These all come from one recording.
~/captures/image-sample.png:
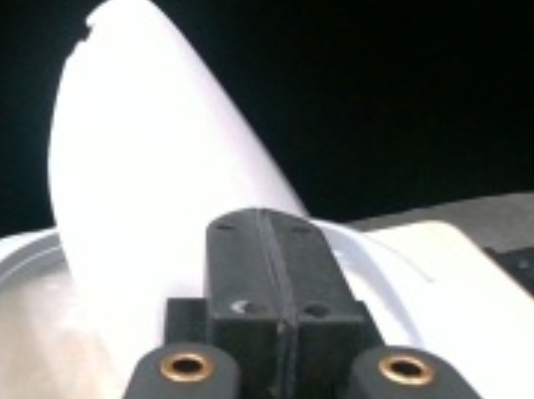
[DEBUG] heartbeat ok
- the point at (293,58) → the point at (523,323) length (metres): 0.80
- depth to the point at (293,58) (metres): 1.27
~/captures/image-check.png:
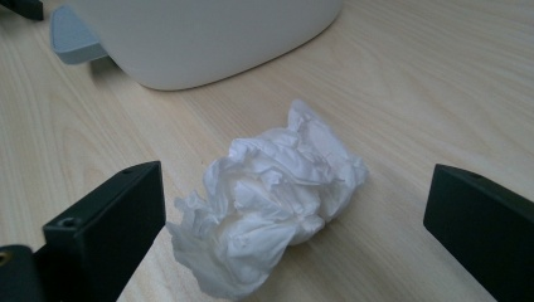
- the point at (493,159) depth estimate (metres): 0.14
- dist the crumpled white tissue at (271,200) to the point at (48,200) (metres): 0.14
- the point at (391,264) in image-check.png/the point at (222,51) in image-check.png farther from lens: point at (222,51) in image-check.png
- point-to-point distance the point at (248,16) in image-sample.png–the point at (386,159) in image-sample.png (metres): 0.46
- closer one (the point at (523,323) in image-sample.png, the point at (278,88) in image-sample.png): point at (523,323) in image-sample.png
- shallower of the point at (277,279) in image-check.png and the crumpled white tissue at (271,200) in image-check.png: crumpled white tissue at (271,200) in image-check.png
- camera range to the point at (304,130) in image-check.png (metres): 0.14
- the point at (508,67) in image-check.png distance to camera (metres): 0.16
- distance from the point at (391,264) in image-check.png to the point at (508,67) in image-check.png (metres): 0.14
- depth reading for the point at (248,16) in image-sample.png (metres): 1.19
